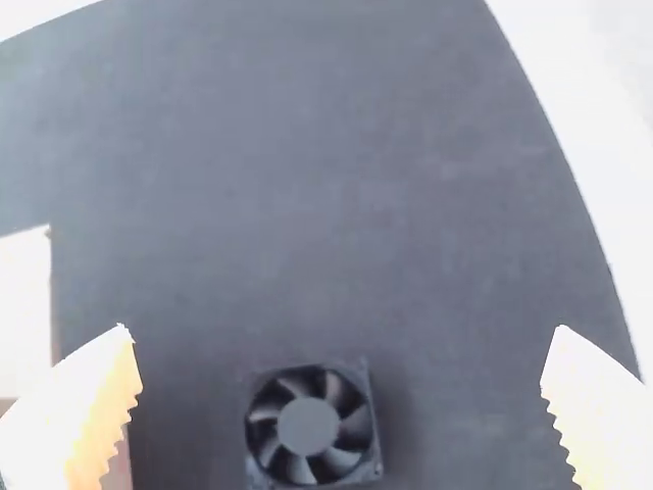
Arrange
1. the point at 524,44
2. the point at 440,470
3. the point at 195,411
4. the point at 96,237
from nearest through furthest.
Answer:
the point at 440,470
the point at 195,411
the point at 96,237
the point at 524,44

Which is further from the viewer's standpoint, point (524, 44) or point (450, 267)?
point (524, 44)

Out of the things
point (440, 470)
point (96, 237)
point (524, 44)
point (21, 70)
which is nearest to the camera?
point (440, 470)

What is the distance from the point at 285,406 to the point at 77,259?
26.7 cm

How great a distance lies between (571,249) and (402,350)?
0.177 metres

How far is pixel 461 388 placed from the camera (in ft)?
1.315

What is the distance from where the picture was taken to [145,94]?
610 mm

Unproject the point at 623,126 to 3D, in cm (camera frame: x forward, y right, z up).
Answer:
(51.7, 31.4, 14.2)

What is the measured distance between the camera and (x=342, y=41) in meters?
0.617

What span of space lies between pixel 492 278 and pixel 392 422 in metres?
0.146

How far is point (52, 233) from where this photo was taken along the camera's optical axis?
0.520 meters

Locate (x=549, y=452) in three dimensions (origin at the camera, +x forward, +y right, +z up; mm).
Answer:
(366, 160, -146)

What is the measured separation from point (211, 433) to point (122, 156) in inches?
12.56

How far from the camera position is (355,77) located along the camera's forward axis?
0.582m

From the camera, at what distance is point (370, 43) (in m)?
0.611

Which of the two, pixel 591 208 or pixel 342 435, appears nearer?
pixel 342 435

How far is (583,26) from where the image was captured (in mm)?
606

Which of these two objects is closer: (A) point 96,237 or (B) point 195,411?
(B) point 195,411

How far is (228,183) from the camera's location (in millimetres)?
525

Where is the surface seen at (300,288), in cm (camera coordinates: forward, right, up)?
(46.1, -2.7, -2.6)

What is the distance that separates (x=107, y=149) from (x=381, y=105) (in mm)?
302

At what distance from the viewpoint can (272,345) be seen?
437 millimetres

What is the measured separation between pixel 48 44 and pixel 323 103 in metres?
0.497
